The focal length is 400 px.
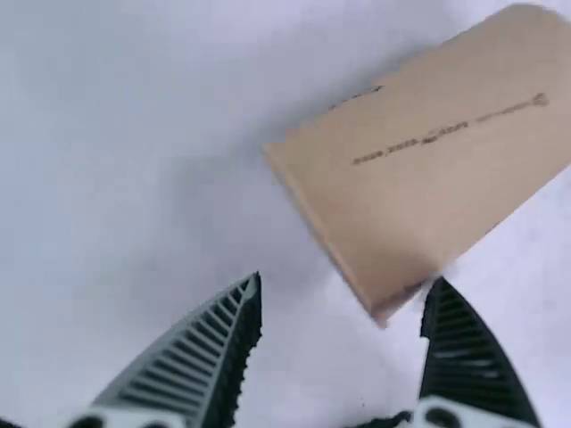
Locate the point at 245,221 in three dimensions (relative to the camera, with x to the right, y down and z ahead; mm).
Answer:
(-18, 3, 178)

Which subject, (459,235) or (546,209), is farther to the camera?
(546,209)

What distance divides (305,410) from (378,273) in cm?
11.1

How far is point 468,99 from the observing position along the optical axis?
0.394ft

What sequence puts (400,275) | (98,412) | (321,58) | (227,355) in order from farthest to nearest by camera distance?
(321,58) > (400,275) > (227,355) > (98,412)

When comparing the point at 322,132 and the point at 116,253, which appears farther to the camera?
the point at 116,253

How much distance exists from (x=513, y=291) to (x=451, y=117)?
93mm

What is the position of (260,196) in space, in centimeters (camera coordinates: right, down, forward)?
(-1.1, -0.8, 17.5)

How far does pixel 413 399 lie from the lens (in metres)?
0.188

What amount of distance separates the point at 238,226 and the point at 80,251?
0.077 meters

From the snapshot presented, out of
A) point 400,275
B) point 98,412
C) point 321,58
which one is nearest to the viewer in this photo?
point 98,412

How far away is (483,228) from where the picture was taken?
0.121 m

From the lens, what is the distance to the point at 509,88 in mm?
120

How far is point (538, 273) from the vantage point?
16.9 centimetres

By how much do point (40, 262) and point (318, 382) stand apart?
14.4 centimetres

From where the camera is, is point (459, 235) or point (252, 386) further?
point (252, 386)

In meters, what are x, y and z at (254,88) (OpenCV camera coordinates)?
(-0.013, -0.052, 0.166)

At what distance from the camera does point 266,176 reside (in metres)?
0.173

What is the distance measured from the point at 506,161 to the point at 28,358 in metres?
0.234

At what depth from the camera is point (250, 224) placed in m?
0.179

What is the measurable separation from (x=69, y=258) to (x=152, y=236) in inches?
1.71

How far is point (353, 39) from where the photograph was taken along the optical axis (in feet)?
0.517

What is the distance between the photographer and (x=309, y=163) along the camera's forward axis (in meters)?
0.122
